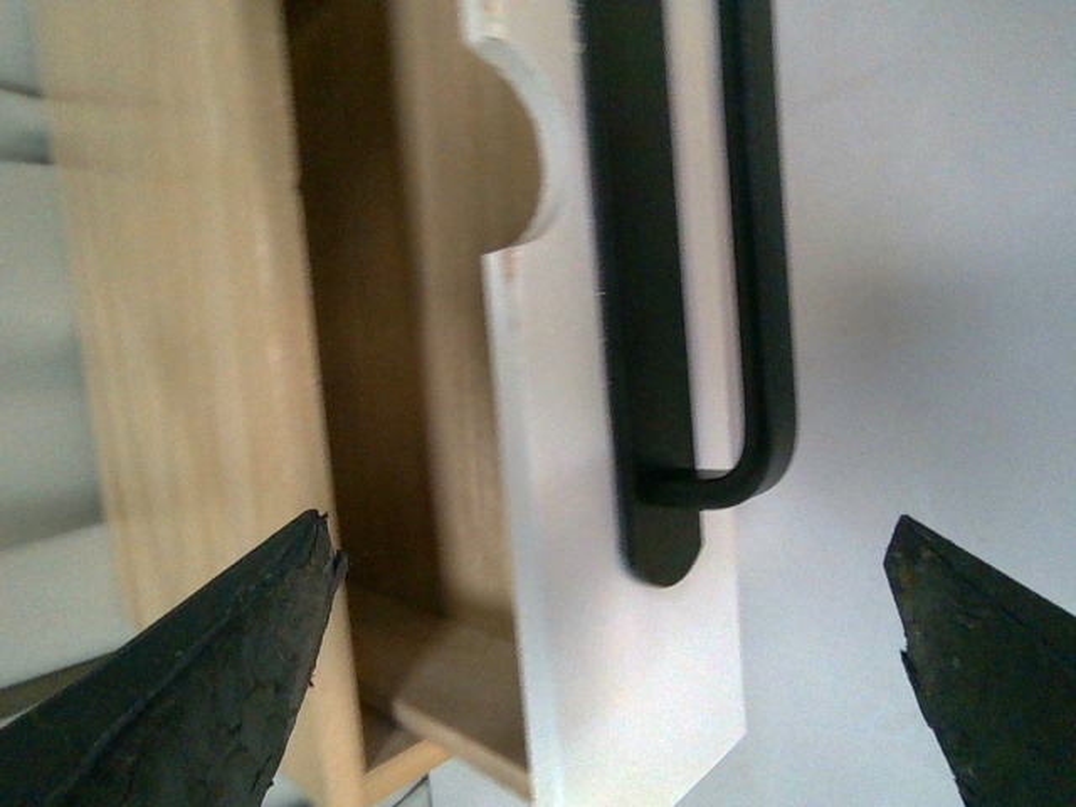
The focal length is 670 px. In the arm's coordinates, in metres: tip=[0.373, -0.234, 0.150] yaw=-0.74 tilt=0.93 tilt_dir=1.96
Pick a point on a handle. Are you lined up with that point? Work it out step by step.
Handle: at (663, 491)
Where the gripper would land if it went straight down: (756, 489)
Offset right in the image: about -0.022 m
Offset up in the image: about -0.005 m
Image right, in the arm's axes = (cos(yaw), sin(yaw)) = (cos(-0.74), sin(-0.74)) = (0.738, -0.674)
Image up, in the arm's axes = (-sin(yaw), cos(yaw)) = (0.674, 0.738)
Move = offset right * image right + offset up * image up = -0.022 * (0.738, -0.674) + (-0.005) * (0.674, 0.738) = (-0.020, 0.011) m
Goal = tip + move = (0.373, -0.234) + (-0.020, 0.011) = (0.353, -0.223) m
Length of the move = sqrt((-0.020)^2 + 0.011^2) = 0.023 m
Lined up (within 0.02 m)? 0.023 >= 0.02, so no
